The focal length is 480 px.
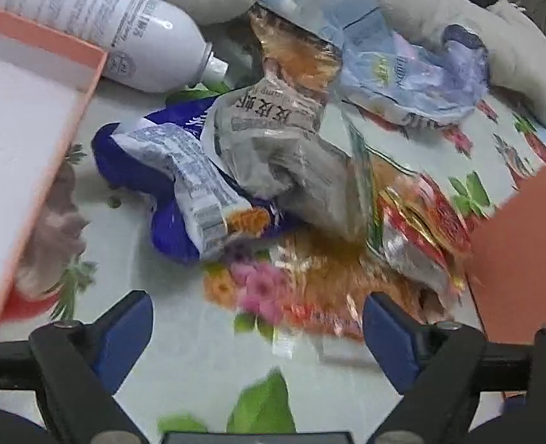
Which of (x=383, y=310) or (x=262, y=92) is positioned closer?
(x=383, y=310)

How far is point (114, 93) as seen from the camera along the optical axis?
28.9cm

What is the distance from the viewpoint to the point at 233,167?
27.2 centimetres

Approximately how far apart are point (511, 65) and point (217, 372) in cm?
67.4

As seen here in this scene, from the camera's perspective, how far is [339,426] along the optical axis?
0.752ft

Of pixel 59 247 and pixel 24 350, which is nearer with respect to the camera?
pixel 24 350

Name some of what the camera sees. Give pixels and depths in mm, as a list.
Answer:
- white bottle [158,43]: 268 mm

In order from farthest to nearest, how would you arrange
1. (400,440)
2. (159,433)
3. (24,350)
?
1. (159,433)
2. (24,350)
3. (400,440)

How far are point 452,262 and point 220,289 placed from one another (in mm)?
168

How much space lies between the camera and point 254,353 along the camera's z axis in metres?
0.234

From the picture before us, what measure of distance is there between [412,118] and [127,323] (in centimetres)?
38.9

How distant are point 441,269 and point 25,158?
25.7 centimetres

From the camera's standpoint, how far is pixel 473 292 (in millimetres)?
361

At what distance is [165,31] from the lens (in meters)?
0.268

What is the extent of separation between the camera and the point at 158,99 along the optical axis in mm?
307

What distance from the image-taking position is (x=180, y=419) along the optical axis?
194mm

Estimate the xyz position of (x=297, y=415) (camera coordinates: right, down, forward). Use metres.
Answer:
(0.012, 0.095, 0.223)

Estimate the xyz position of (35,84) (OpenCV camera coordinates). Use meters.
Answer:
(-0.141, -0.080, 0.253)
